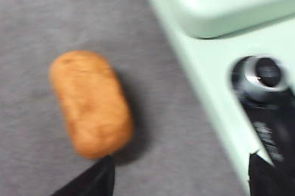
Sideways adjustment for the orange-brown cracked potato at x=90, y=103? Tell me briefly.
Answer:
Estimate: 0.069 metres left.
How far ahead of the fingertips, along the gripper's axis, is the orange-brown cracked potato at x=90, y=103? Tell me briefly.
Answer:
0.131 metres forward.
